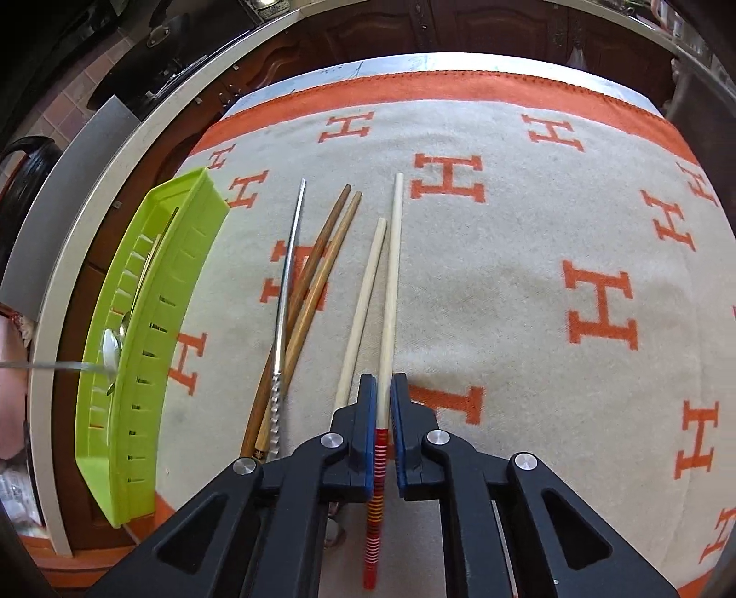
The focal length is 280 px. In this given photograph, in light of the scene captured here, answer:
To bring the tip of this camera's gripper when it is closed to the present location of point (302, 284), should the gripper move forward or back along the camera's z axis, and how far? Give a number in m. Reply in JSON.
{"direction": "forward", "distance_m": 0.029}

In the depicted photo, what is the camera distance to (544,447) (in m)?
0.10

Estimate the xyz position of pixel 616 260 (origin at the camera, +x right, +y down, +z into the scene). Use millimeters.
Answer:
(137, -32, 118)

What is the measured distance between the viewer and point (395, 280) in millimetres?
145

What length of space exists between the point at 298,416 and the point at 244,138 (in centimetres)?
31.3

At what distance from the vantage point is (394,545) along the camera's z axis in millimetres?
102

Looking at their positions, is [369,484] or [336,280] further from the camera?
[336,280]

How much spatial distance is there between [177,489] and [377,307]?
0.652ft

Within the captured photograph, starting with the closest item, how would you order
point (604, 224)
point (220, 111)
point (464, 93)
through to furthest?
point (604, 224) → point (464, 93) → point (220, 111)

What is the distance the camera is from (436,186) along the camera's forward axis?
162 mm

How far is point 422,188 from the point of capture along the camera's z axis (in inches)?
6.45

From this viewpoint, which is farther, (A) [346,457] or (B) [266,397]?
(B) [266,397]

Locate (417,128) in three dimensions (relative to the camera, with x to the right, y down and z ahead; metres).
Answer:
(0.029, -0.149, 0.187)

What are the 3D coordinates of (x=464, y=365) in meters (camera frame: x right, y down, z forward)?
(0.039, 0.023, 0.125)

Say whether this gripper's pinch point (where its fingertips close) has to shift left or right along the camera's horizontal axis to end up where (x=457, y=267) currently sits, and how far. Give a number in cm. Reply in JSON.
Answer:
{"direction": "right", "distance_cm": 3.9}

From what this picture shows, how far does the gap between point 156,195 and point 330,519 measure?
0.33 m

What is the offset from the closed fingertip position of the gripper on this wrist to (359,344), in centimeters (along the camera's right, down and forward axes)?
(-1.2, -2.2, 1.1)

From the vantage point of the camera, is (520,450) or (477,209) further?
(477,209)

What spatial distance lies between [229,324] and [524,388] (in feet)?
0.58

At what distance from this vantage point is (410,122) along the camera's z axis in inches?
7.53

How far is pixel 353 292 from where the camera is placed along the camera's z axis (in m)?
0.15

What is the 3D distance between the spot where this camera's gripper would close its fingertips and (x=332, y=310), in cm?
5.2

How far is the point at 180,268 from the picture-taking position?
0.17 meters

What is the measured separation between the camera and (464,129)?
0.576 ft

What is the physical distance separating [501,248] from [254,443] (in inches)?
6.77

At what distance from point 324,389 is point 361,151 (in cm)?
17.2

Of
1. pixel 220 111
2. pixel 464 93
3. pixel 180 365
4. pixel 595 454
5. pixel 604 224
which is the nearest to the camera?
pixel 595 454
